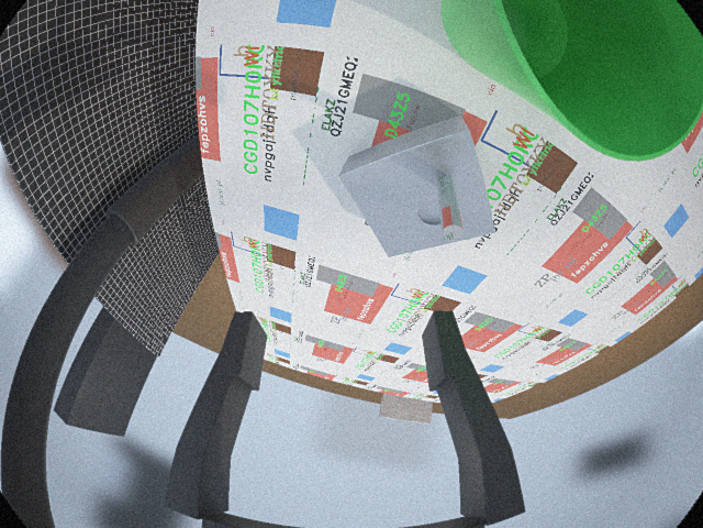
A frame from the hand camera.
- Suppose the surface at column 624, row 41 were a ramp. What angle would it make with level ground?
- roughly 89 degrees
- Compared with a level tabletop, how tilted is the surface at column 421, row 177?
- roughly 0 degrees
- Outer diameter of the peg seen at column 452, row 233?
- roughly 1.2 cm
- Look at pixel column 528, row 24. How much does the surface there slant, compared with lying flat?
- roughly 0 degrees
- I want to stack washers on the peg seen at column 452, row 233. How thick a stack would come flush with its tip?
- roughly 5.5 cm
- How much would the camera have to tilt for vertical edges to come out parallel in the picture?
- roughly 40 degrees
